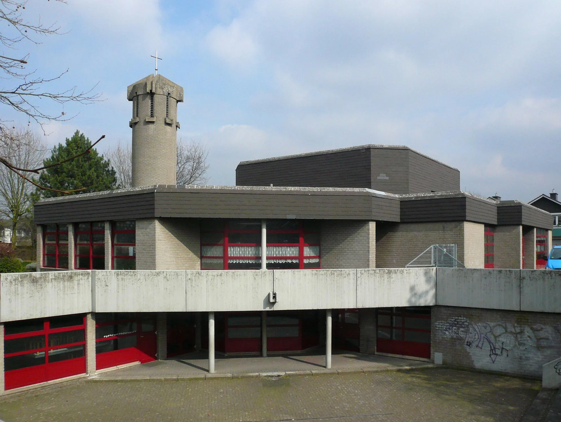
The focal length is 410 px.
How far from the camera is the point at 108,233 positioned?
17.0 m

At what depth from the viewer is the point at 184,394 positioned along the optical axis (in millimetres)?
12625

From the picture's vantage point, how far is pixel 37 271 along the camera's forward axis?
20125 millimetres

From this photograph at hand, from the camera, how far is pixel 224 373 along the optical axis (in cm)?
1433

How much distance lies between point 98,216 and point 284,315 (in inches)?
342

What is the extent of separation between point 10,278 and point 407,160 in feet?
58.8

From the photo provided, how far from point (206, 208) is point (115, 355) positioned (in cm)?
620

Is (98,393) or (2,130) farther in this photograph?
(98,393)

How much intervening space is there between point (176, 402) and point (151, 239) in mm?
6024

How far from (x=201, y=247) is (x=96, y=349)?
5262 mm

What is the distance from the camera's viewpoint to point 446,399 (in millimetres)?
11984

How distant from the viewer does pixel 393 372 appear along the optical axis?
47.8 feet

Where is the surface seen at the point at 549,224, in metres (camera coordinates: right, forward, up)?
(18.07, 27.70, -0.94)

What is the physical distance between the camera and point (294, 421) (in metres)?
10.8

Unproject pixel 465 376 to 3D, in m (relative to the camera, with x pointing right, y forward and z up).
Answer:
(6.22, 13.91, -5.58)

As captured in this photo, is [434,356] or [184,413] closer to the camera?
[184,413]

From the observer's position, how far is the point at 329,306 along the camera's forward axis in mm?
14445

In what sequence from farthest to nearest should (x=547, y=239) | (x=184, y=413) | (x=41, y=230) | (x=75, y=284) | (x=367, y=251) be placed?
(x=547, y=239), (x=41, y=230), (x=367, y=251), (x=75, y=284), (x=184, y=413)

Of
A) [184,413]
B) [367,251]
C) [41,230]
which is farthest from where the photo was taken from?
[41,230]

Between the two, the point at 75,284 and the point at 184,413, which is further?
the point at 75,284

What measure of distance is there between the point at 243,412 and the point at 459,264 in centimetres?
1002

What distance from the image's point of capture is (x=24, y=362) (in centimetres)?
1262

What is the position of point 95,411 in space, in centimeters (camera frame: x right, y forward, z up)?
(-505, 1127, -548)
